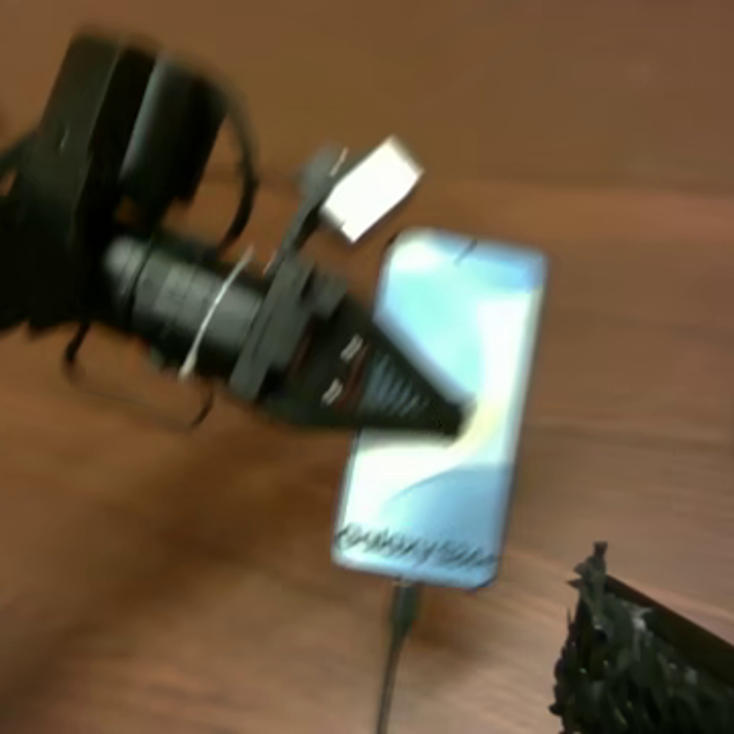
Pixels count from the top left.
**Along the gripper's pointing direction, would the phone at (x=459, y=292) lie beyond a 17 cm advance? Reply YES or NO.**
YES

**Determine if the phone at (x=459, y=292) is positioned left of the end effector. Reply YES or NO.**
NO

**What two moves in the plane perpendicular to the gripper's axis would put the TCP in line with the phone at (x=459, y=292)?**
right: 8.6 cm, down: 2.8 cm

